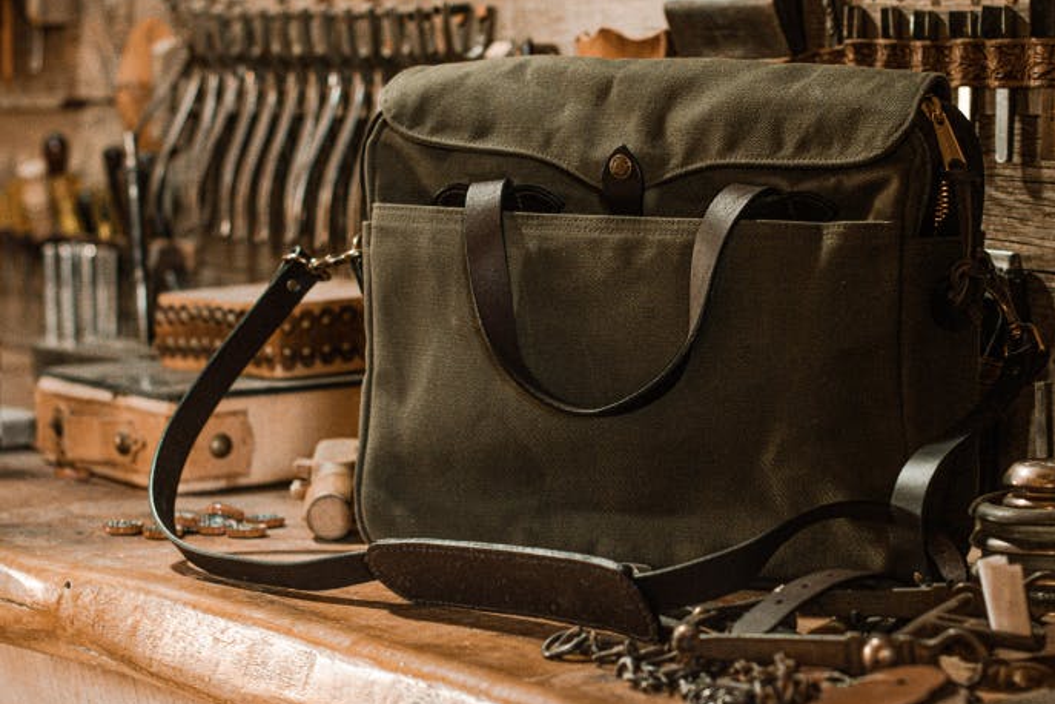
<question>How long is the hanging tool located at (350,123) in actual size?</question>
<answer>25 centimetres.</answer>
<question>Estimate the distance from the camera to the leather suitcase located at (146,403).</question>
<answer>234 centimetres.</answer>
